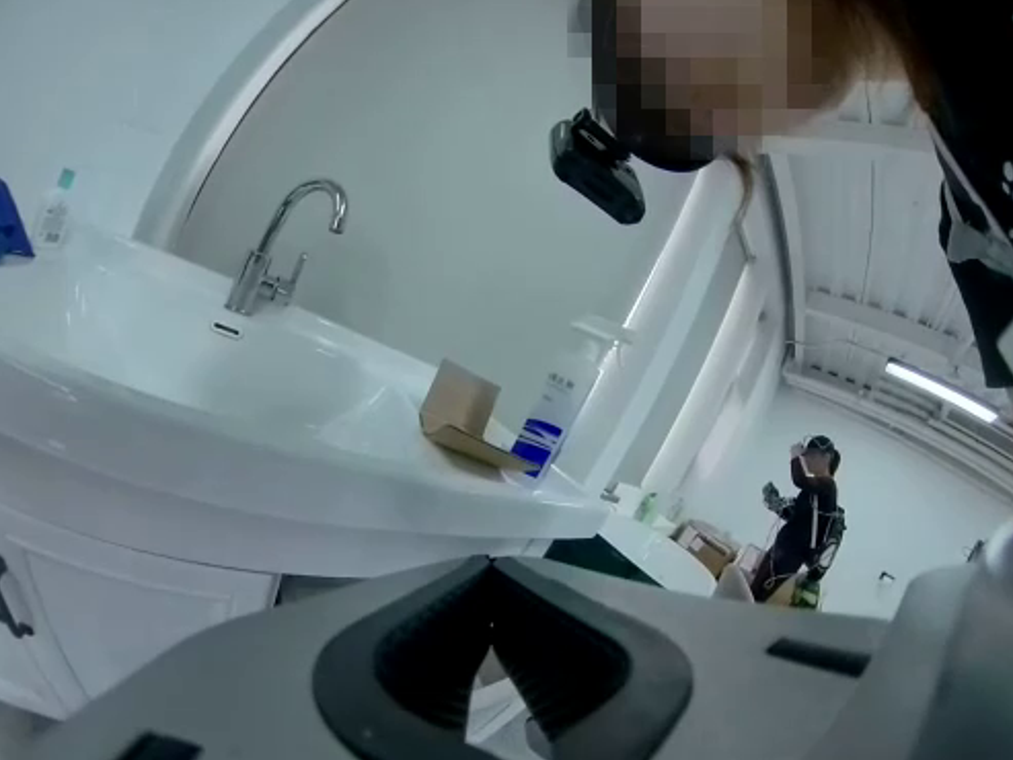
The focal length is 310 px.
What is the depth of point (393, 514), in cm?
21.9
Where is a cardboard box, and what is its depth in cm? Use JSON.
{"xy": [459, 401], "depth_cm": 52.4}
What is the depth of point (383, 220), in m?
0.709
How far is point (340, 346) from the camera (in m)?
0.580
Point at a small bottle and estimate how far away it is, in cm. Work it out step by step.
Position in the image: (578, 366)
Edge pixels: (521, 457), (609, 320)
Size in pixels = sqrt((609 - 521)**2 + (457 - 320)**2) = 163 px
Actual size ~ 22.1 cm
Distance = focal length * actual size / size in pixels = 310 * 22.1 / 163 = 42.0 cm
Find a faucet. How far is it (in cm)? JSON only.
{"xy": [253, 284], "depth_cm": 43.2}
